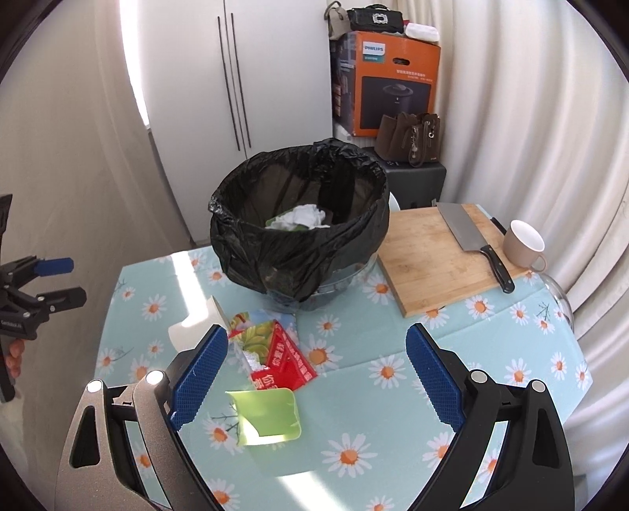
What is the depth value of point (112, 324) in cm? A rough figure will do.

37 centimetres

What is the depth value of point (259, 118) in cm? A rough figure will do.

109 centimetres

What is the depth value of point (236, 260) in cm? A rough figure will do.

29 centimetres

